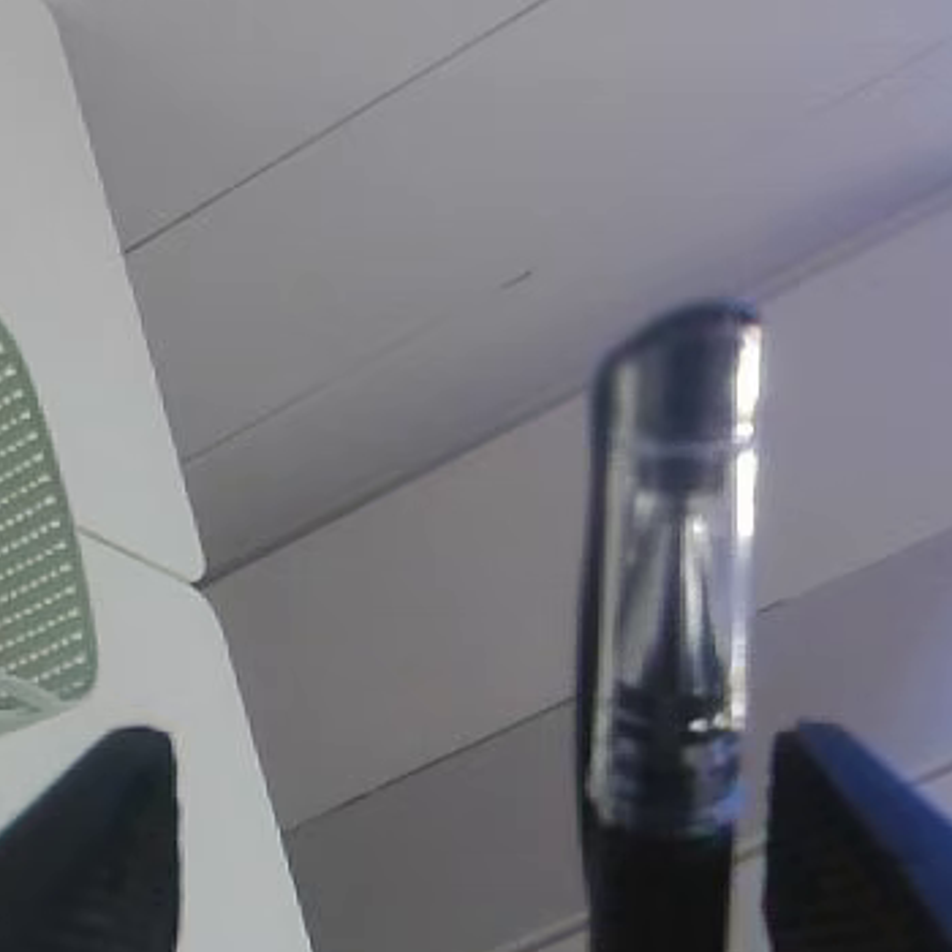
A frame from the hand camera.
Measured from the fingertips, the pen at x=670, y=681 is thirty-eight millimetres away.
